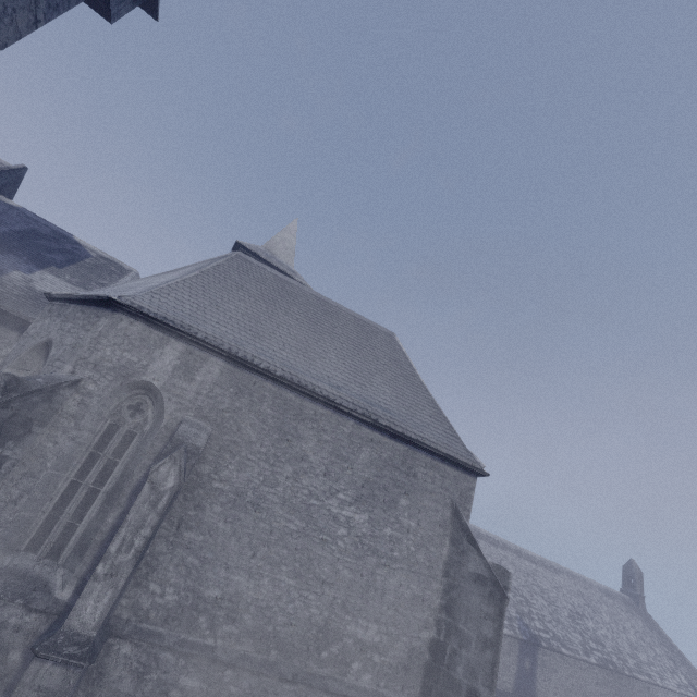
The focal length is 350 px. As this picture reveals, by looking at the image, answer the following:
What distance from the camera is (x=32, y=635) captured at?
5.67 meters

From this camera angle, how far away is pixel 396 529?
834cm

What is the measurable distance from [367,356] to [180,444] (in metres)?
6.38

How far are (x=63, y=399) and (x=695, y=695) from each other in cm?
5149

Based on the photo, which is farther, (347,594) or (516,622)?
(516,622)

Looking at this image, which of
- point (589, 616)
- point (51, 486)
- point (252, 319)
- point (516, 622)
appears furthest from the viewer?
point (589, 616)

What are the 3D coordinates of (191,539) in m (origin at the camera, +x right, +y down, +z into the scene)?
(-3.13, 3.80, 6.94)

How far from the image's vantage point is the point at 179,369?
789cm

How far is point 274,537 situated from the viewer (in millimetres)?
7438

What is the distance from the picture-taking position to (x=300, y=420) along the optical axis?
841 cm

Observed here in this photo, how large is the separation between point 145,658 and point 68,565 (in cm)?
214

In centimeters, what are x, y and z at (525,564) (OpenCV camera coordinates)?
(1607, 1963, 3164)

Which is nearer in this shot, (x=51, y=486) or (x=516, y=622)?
(x=51, y=486)

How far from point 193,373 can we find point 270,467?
278cm

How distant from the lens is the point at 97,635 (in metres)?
5.37

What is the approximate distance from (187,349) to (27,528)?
427cm

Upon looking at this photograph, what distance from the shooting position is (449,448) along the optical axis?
31.3ft

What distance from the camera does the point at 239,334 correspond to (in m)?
9.08

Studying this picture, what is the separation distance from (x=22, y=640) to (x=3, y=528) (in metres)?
1.81

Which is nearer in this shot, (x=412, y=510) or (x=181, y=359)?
(x=181, y=359)

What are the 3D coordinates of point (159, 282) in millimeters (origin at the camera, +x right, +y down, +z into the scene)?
(-5231, -1824, 9648)

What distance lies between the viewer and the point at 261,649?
266 inches

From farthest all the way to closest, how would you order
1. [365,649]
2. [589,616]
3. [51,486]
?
[589,616], [365,649], [51,486]
